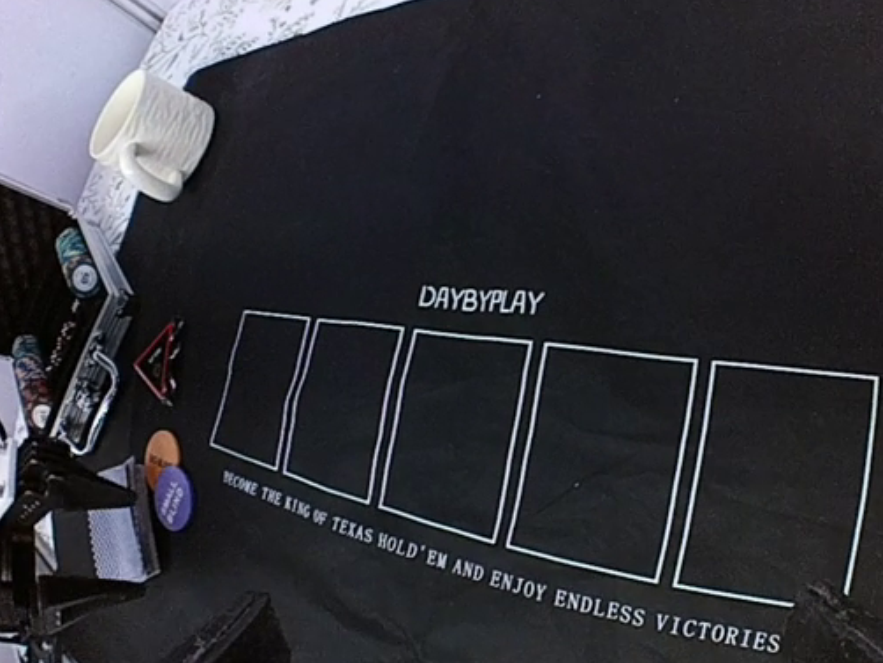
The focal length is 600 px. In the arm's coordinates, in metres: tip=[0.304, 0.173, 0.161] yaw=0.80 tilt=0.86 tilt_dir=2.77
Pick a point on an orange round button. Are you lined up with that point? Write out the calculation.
Orange round button: pixel (162, 452)
Going straight down, the gripper lands at: (690, 560)
Offset right in the image ≈ -0.368 m
Offset up in the image ≈ 0.060 m
Image right, in the arm's axes = (cos(yaw), sin(yaw)) = (cos(0.80), sin(0.80)) = (0.697, 0.717)
Image up, in the arm's axes = (-sin(yaw), cos(yaw)) = (-0.717, 0.697)
Move = offset right × image right + offset up × image up = -0.368 × (0.697, 0.717) + 0.060 × (-0.717, 0.697) = (-0.300, -0.222) m
Target = tip + move = (0.304, 0.173) + (-0.300, -0.222) = (0.004, -0.049) m
Distance to move = √((-0.300)² + (-0.222)²) = 0.373 m
Lined up (within 0.02 m)? 0.373 ≥ 0.02, so no
